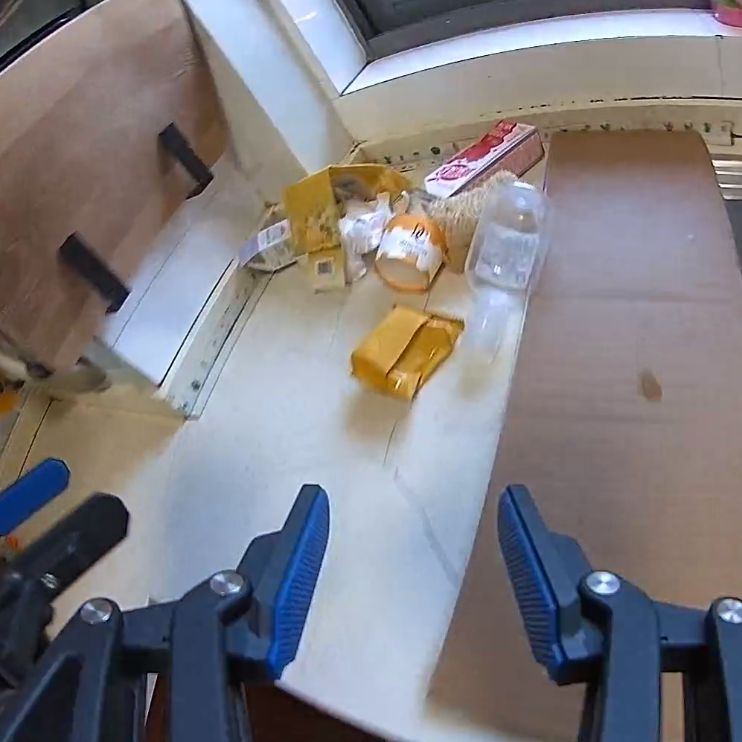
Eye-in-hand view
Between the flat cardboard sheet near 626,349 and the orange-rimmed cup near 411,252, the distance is 18.2 cm.
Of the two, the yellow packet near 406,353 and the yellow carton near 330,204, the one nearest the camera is the yellow packet.
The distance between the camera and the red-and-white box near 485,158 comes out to 40.4 cm.
